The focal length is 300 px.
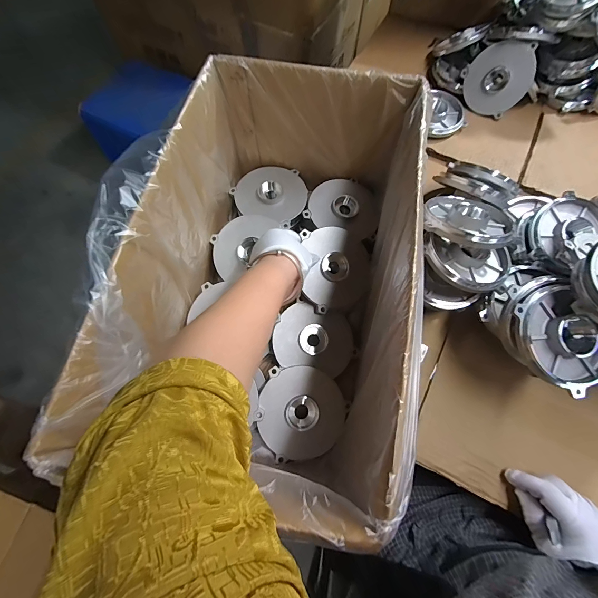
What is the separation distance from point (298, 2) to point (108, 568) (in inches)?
53.94

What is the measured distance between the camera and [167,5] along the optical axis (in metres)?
1.204

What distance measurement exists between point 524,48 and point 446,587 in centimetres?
80.7

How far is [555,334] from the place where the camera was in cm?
33.4

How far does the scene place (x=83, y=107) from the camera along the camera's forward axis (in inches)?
49.81

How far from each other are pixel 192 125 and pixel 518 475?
0.573 m

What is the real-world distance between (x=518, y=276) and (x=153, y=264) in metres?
0.458

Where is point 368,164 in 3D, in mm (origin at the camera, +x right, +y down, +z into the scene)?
(106, -205, 463)

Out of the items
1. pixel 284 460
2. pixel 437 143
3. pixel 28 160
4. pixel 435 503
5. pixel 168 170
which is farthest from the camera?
pixel 28 160

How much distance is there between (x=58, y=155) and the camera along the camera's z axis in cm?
168.4

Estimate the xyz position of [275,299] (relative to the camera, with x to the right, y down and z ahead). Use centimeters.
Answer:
(-2.2, 0.0, 27.9)

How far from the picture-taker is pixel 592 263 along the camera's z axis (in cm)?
31.6

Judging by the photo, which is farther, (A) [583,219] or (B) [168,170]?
(A) [583,219]

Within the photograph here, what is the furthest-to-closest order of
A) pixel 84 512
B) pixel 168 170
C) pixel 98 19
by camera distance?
pixel 98 19
pixel 168 170
pixel 84 512

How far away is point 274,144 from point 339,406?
0.392m

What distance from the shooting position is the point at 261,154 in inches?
19.23

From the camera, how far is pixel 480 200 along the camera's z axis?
42.7 centimetres

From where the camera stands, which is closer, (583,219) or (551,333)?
(551,333)

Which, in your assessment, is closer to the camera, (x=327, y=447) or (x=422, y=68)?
(x=327, y=447)

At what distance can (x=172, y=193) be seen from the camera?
325mm

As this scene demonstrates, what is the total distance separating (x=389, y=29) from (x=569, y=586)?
3.242 ft

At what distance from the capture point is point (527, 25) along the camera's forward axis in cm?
52.4

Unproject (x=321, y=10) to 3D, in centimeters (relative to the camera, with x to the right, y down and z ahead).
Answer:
(7.8, -97.6, 102.7)
